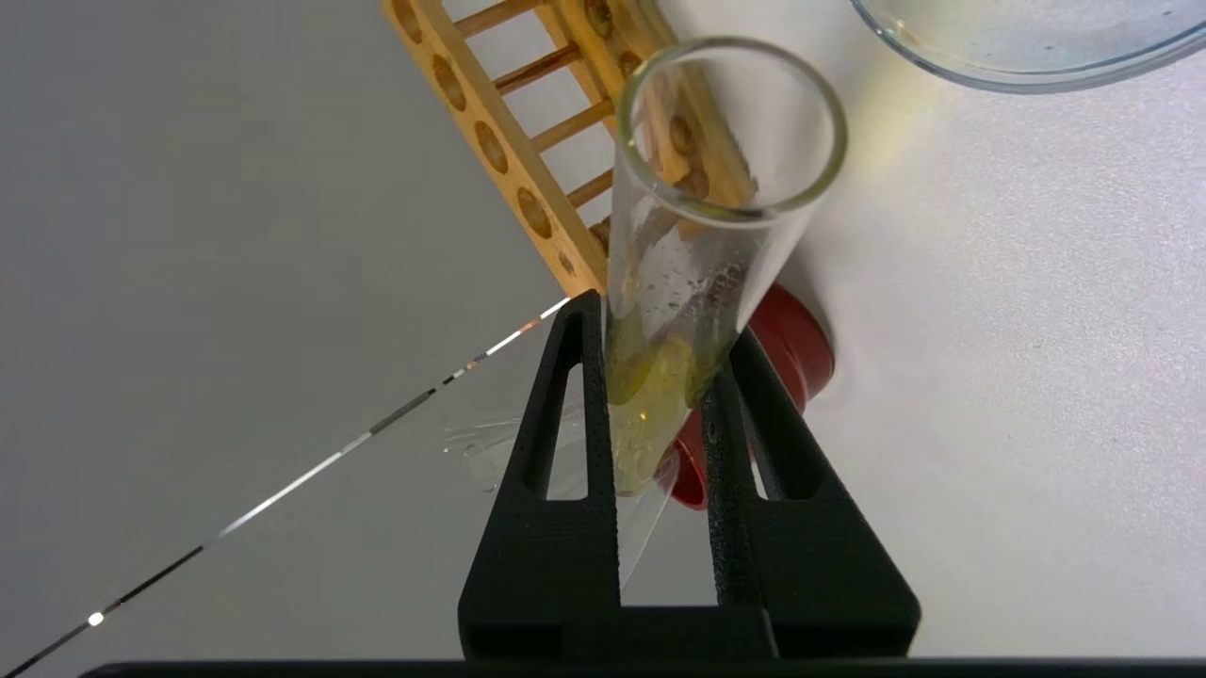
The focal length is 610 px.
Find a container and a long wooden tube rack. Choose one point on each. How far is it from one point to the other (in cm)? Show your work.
Container: pixel (1018, 79), depth ≈ 11.9 cm
Long wooden tube rack: pixel (490, 141), depth ≈ 24.0 cm
Gap in the image plane ≈ 12.8 cm
Depth gap = 24.0 − 11.9 = 12.1 cm
Straight-line distance = √(gap in the image plane² + depth gap²) = √(12.8² + 12.1²) = 17.6 cm
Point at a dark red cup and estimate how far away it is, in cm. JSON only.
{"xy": [802, 349], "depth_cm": 27.3}
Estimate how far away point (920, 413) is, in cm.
25.9
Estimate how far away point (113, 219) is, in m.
0.359
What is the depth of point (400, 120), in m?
0.424
